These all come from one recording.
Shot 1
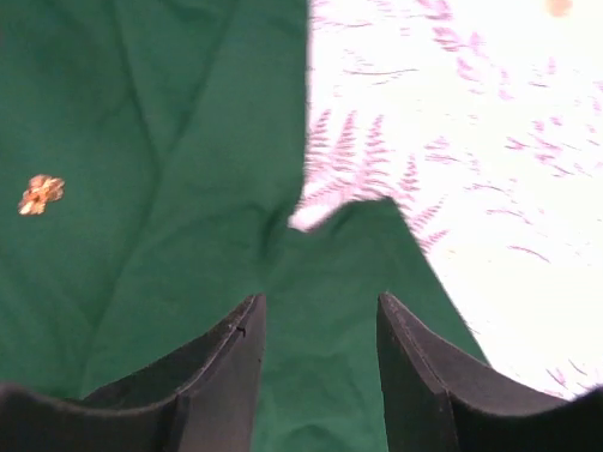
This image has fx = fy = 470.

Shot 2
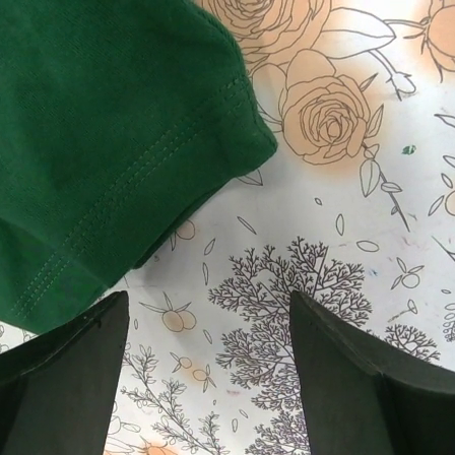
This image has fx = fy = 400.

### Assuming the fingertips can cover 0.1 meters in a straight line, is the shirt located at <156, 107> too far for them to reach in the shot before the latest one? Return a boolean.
True

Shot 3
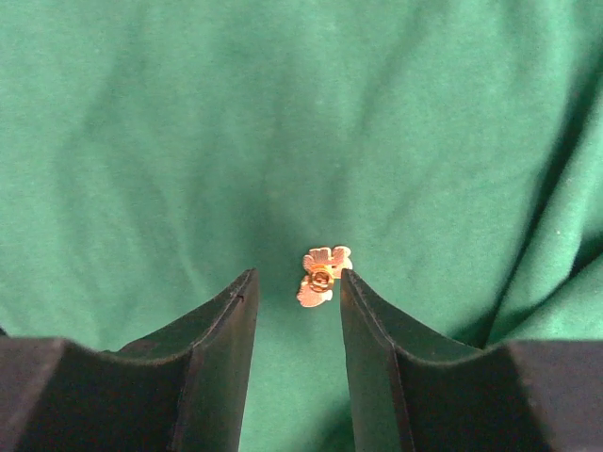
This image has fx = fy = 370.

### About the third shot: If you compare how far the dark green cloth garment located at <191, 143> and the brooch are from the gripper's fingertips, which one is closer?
The brooch

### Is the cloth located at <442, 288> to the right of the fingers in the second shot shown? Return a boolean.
True

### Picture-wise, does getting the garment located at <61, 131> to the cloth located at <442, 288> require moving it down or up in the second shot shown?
Down

